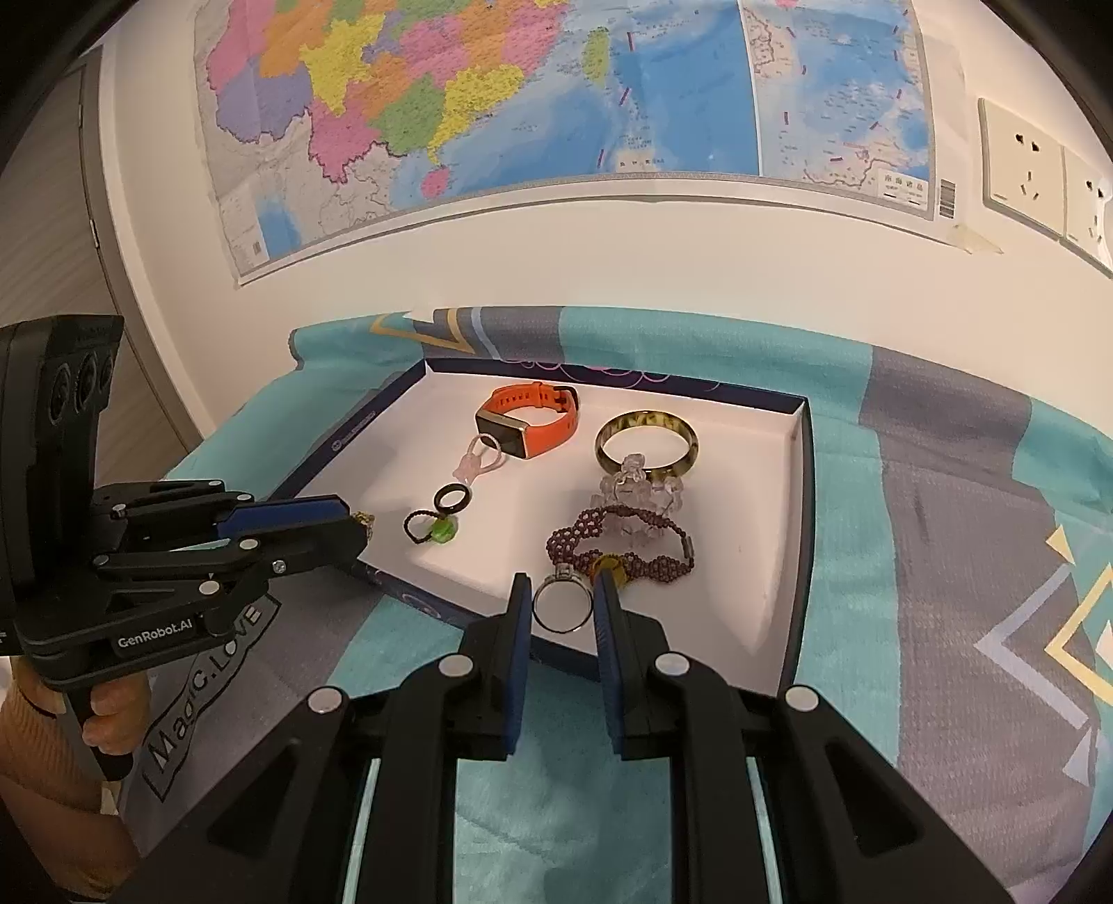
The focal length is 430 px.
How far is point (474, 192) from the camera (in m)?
0.31
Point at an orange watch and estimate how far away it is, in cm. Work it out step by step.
Pixel: (523, 441)
Opposite edges: (476, 420), (577, 420)
Size in pixels = 577 − 476 = 101 px
Real size ≈ 6.4 cm
Depth = focal length × real size ÷ size in pixels = 430 × 6.4 ÷ 101 = 27.2 cm
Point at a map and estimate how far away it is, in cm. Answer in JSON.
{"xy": [373, 145], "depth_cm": 29.7}
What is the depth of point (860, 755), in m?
0.05
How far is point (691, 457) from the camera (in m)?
0.23
